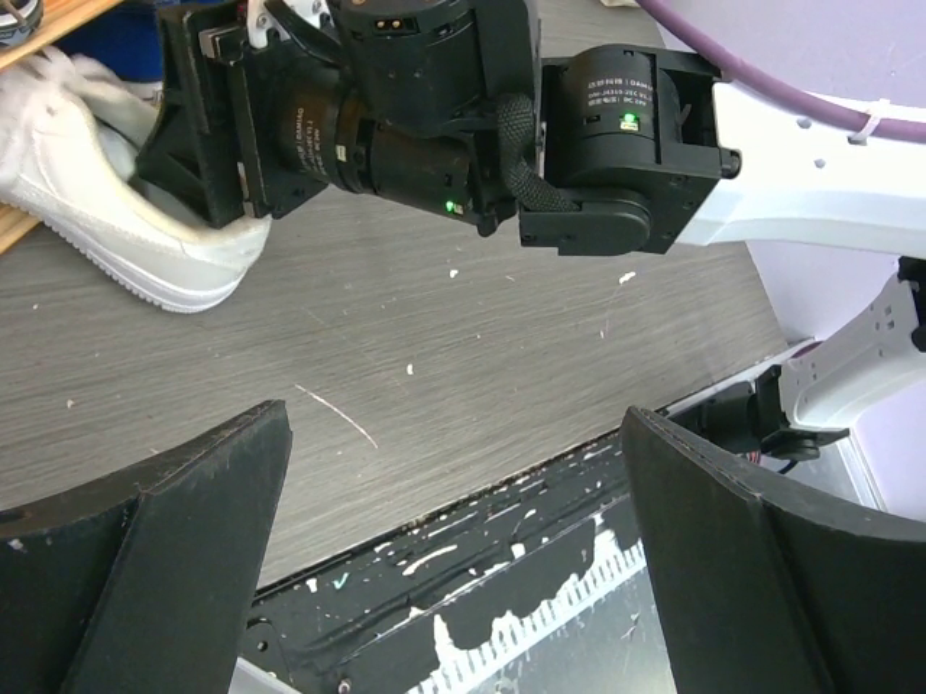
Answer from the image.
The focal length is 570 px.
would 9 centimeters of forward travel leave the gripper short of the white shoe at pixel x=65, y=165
Yep.
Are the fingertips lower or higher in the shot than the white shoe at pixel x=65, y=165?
Lower.
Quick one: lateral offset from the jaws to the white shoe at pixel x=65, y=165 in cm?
21.2 left
